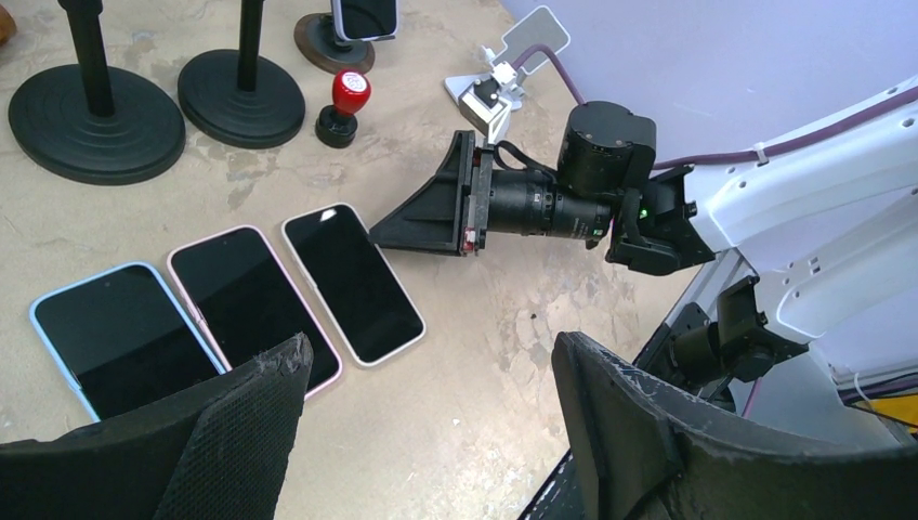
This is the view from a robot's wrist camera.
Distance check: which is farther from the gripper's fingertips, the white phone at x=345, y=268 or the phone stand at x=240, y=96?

The phone stand

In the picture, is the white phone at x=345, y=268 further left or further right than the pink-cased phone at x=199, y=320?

Right

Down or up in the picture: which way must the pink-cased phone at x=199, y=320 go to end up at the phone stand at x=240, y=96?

Up

